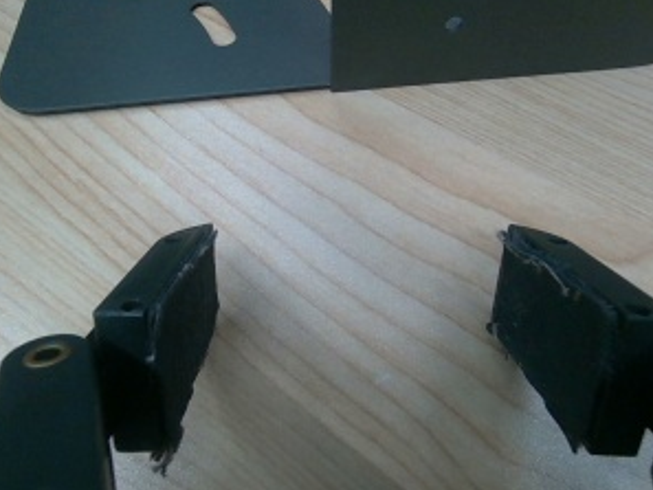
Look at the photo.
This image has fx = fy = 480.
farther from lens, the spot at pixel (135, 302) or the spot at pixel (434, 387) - the spot at pixel (434, 387)
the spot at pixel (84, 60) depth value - 15 cm
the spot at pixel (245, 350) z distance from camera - 10 cm
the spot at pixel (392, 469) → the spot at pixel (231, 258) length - 6 cm
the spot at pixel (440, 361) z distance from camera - 10 cm
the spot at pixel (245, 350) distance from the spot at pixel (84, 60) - 11 cm
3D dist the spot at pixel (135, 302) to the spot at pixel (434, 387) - 6 cm
